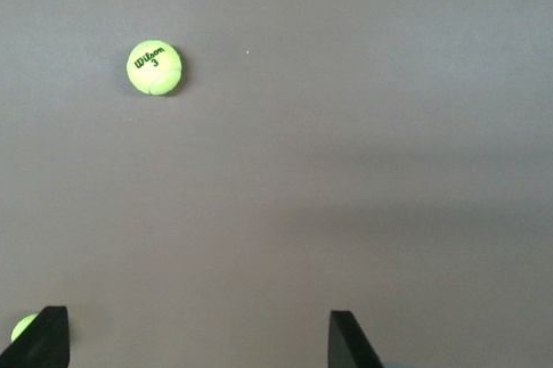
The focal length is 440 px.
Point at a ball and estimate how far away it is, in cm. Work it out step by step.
Position in the image: (153, 63)
Endpoints: (154, 40), (154, 95)
Apparent size = 95 - 40 = 55 px
Real size ~ 6.7 cm
Distance = focal length * real size / apparent size = 440 * 6.7 / 55 = 53.6 cm
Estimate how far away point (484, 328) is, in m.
0.646
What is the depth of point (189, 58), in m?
0.594
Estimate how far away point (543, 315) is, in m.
0.642
